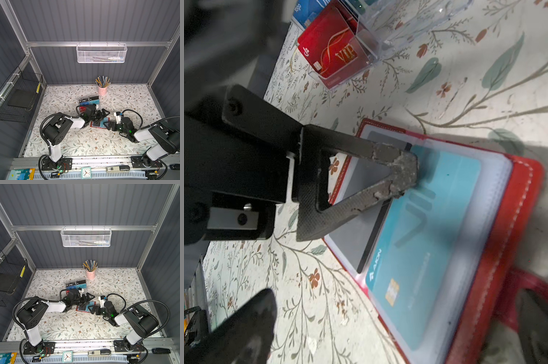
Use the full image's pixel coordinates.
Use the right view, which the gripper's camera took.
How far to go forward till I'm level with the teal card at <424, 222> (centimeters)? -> Around 3.5 centimeters
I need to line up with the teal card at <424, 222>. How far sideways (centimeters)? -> 1.5 centimeters to the right
